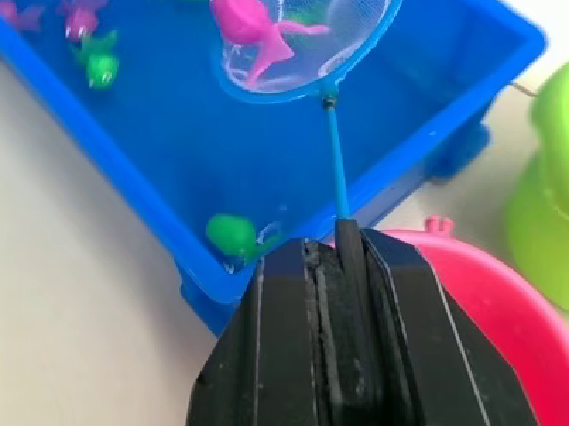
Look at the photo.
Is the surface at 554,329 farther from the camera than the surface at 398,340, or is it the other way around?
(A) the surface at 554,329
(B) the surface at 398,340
(A) the surface at 554,329
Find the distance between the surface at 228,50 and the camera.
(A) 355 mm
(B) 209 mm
(B) 209 mm
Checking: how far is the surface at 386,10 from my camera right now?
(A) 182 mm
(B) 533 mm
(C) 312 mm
(A) 182 mm
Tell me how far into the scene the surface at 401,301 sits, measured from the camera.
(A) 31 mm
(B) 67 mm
(B) 67 mm
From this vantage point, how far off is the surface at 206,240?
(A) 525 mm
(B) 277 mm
(B) 277 mm
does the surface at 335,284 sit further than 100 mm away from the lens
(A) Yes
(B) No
(B) No
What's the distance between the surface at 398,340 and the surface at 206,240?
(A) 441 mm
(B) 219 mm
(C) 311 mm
(B) 219 mm
